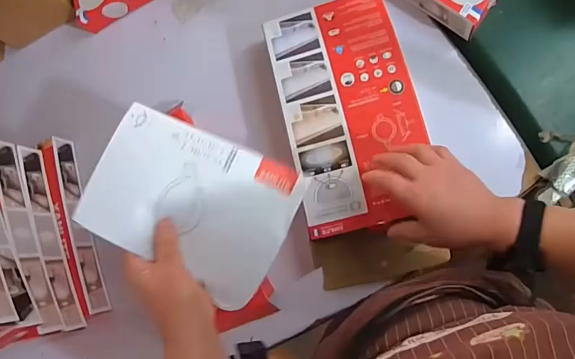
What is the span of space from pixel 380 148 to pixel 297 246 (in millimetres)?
185

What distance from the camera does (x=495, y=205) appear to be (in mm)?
390

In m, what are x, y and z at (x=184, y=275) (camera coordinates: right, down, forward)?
(-0.093, 0.090, 0.390)

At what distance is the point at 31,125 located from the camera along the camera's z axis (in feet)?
2.649

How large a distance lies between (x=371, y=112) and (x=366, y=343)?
30.0cm

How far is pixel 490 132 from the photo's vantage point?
587mm

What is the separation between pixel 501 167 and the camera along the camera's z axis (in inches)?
22.76

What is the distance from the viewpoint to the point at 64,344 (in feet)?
2.296

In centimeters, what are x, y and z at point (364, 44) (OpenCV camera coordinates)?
(10.8, -18.3, 57.2)

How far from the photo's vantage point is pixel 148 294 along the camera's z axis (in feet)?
1.306

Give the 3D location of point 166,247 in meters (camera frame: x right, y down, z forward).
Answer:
(-0.113, 0.067, 0.404)

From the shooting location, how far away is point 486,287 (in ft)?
1.288

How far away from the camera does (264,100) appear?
65.3 centimetres

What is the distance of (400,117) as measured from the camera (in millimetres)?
555

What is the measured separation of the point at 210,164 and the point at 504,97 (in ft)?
1.423

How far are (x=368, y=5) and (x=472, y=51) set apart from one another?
0.578 feet
